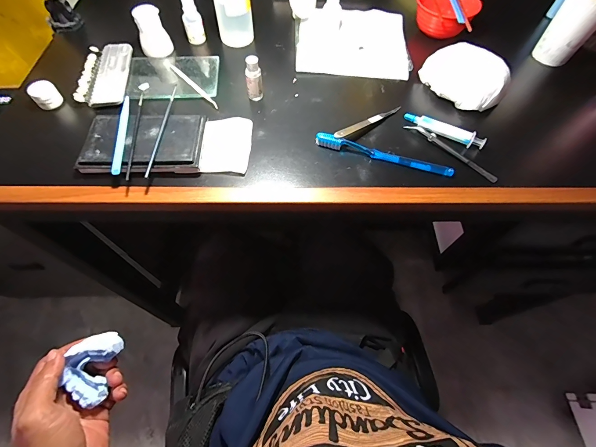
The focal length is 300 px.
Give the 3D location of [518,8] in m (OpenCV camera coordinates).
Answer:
(0.457, -0.448, 0.621)

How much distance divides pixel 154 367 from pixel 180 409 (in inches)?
25.55

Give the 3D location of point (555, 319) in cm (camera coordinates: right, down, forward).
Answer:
(84.4, 31.2, 98.0)

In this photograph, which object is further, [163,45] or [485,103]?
[163,45]

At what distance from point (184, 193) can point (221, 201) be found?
1.89 inches

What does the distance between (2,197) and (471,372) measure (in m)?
1.276

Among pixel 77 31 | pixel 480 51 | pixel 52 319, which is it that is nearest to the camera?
pixel 480 51

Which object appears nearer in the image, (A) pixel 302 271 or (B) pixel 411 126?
(B) pixel 411 126

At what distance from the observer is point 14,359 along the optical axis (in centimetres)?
100.5

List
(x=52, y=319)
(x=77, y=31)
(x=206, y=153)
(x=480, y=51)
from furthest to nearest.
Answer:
(x=52, y=319)
(x=77, y=31)
(x=480, y=51)
(x=206, y=153)

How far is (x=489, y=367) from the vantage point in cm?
102.4

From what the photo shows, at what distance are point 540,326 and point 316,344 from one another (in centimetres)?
96.0

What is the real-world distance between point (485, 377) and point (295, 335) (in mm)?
900

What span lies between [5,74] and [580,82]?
1097 mm

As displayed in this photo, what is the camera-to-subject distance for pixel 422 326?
1.109 metres

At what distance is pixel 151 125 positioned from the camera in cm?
40.7

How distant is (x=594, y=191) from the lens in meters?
0.386

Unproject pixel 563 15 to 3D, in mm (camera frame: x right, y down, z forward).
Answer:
(414, -325, 466)

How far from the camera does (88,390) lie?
0.307 m

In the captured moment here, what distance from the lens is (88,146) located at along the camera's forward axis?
1.264 feet

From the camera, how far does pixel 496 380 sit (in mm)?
1001

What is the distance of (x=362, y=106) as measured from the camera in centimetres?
46.7

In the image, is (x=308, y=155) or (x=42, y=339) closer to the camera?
(x=308, y=155)
